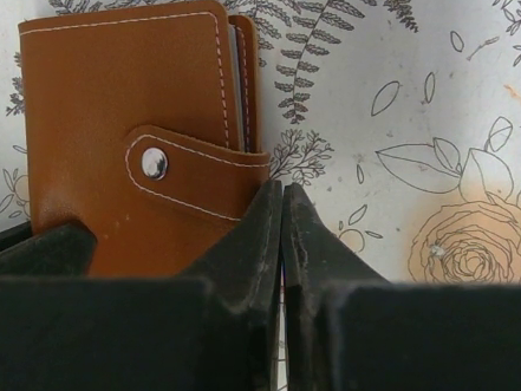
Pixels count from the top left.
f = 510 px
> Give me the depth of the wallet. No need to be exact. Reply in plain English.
From the lens, the wallet is about 15 cm away.
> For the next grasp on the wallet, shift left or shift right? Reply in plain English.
With respect to the fingers, the wallet is located on the left.
